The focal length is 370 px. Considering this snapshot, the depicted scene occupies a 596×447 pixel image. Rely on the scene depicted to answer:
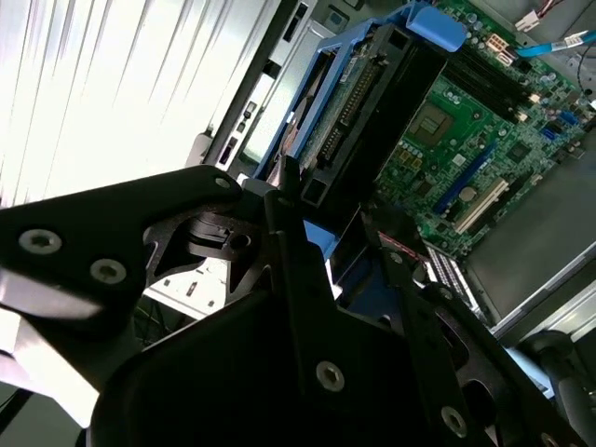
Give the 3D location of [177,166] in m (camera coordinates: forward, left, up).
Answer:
(0.498, 0.162, 0.075)

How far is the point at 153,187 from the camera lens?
0.093 meters

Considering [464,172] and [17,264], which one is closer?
[17,264]

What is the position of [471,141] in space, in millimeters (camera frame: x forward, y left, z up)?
(439, -210, 97)

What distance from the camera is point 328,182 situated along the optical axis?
0.439 feet

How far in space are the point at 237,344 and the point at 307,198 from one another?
0.072m

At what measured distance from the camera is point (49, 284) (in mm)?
62

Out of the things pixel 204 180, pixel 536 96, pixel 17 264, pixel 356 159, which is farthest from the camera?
pixel 536 96

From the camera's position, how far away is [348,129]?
13.2 cm

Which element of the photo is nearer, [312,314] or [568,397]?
[312,314]

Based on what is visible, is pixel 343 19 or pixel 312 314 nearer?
pixel 312 314

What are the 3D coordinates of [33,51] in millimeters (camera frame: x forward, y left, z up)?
(442, 319, 206)

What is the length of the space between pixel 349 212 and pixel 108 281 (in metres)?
0.090

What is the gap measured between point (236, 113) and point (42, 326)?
0.251 m

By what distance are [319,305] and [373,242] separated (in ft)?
0.174

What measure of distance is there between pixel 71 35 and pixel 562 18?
0.546 metres

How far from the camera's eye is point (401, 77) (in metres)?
0.124

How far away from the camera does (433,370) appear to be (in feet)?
0.264

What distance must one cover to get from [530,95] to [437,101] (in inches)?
3.87

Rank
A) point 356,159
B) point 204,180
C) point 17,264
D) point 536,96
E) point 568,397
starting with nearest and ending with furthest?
point 17,264 < point 204,180 < point 356,159 < point 536,96 < point 568,397

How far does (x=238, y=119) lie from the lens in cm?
29.6

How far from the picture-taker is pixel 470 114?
0.425 m

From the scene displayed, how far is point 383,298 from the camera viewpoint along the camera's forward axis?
0.107m
